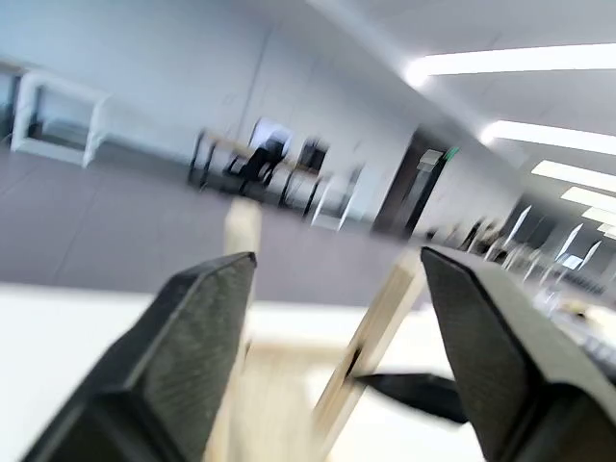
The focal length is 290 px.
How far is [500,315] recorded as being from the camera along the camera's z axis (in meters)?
0.061

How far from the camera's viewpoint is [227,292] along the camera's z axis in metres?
0.081

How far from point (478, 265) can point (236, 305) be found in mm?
67

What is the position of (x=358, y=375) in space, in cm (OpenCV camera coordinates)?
(2.3, 7.4, 16.4)

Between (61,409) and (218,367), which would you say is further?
(218,367)

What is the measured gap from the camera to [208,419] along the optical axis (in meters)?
0.075

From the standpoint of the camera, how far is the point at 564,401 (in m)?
0.047

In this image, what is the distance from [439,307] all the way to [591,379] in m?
0.039

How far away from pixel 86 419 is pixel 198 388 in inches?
1.07

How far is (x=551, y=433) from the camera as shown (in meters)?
0.050

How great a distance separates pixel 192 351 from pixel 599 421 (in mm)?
76

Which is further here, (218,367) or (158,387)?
(218,367)

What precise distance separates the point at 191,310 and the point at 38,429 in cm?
33.2

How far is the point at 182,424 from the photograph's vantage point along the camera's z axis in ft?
0.210

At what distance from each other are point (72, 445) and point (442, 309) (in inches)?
3.29

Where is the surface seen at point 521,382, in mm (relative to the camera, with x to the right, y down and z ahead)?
(37, 25, 53)

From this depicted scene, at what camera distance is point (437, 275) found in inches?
3.37

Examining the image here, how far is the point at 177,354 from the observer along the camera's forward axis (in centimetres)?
6.2

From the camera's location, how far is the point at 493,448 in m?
0.062

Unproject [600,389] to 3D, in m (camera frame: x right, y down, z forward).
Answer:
(0.044, 0.023, 0.045)

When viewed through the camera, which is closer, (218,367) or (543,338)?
(543,338)
